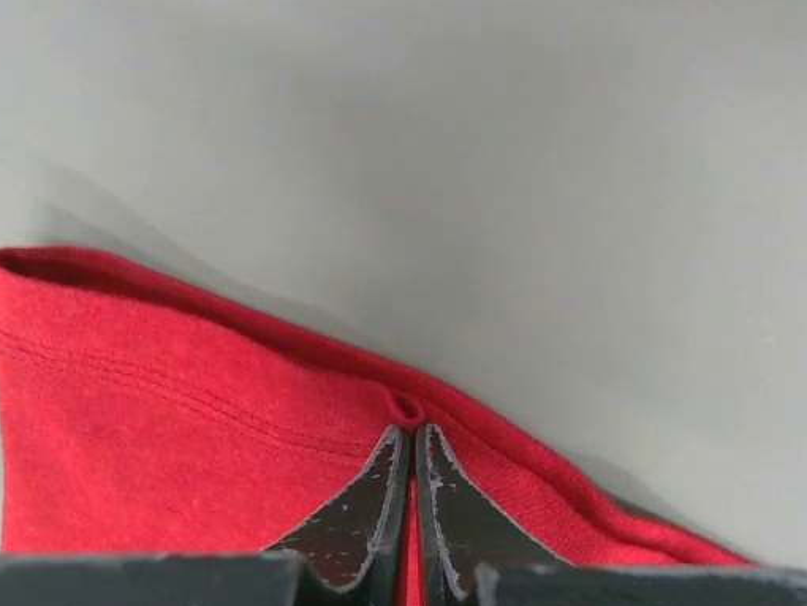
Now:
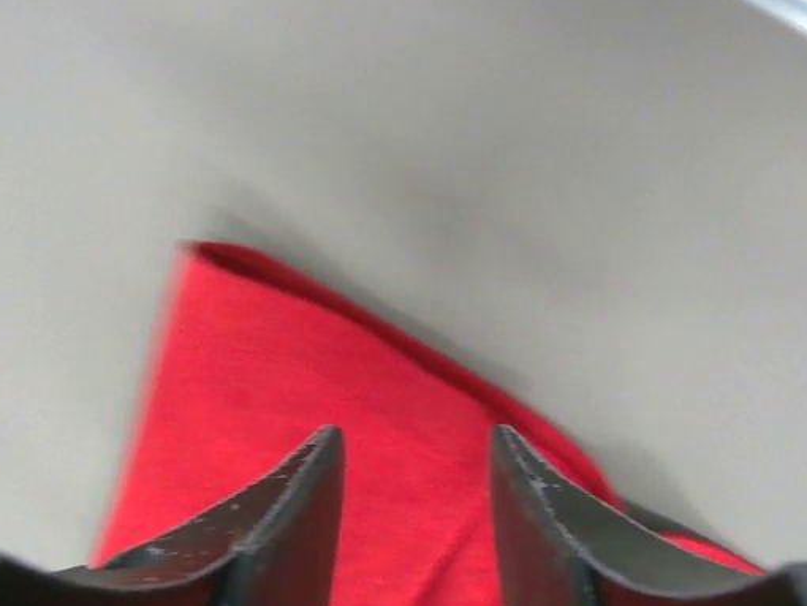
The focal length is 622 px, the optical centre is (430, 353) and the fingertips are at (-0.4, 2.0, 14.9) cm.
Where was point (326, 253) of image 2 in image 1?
[182, 245]
